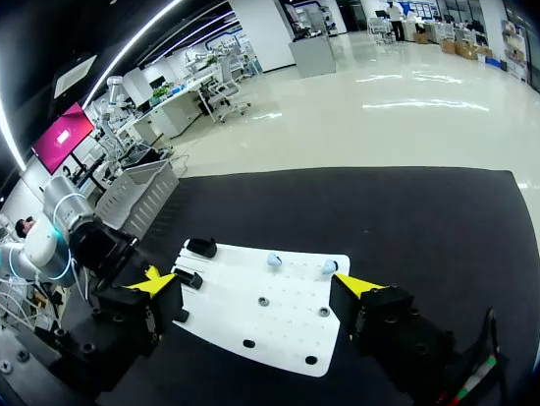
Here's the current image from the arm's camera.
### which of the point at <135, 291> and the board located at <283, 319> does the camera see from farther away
The board located at <283, 319>.

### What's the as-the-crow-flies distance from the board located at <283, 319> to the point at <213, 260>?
Somewhere around 158 millimetres.

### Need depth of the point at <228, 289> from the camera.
Depth: 283 millimetres.

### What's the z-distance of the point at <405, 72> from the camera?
2345 millimetres or so.

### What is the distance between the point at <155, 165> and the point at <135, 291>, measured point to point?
Roughly 612 millimetres in a straight line.

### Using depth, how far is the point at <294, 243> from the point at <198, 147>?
My estimate is 2891 millimetres.

